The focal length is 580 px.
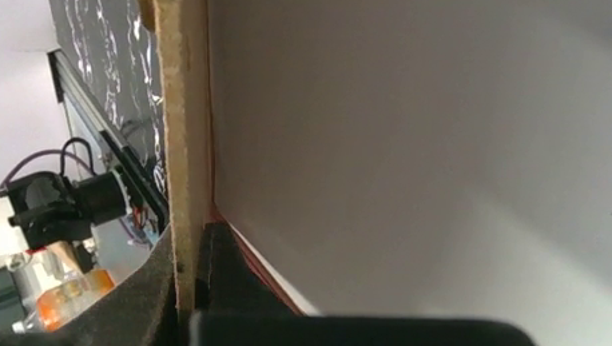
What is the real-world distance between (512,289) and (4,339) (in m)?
0.23

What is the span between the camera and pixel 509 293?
24.1 cm

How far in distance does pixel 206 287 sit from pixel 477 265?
0.18 metres

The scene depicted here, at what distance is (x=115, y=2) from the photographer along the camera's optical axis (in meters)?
0.54

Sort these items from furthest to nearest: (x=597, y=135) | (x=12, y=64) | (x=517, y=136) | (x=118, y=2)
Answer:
1. (x=12, y=64)
2. (x=118, y=2)
3. (x=517, y=136)
4. (x=597, y=135)

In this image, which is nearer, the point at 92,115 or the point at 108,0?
the point at 108,0

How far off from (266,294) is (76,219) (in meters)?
0.63

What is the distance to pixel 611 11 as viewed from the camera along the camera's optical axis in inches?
6.82

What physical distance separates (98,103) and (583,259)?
67.8 cm

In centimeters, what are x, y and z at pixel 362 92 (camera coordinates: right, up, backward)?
(2.5, 3.7, -27.3)

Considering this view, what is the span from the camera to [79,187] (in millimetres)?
679

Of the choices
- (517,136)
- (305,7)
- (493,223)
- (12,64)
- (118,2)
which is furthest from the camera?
(12,64)

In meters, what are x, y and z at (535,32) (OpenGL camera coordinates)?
(0.072, 0.045, -0.194)

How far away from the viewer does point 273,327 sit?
0.03 m

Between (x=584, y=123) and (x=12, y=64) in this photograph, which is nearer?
(x=584, y=123)

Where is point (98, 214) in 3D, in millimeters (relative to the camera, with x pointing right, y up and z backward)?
(-254, -51, -681)

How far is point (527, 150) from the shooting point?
0.694 feet

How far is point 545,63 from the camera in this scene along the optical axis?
195 mm

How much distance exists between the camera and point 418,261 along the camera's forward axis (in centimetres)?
28.1

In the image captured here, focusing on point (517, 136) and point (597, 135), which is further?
point (517, 136)

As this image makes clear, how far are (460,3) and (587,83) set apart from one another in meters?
0.05

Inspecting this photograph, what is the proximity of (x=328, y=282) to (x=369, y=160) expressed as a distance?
0.10 meters

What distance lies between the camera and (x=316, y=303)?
0.38 m
